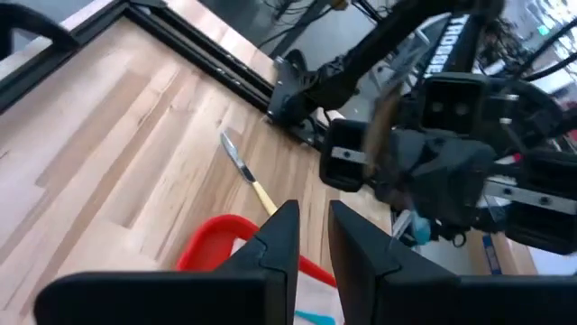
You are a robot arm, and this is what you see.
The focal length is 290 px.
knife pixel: <244, 167>
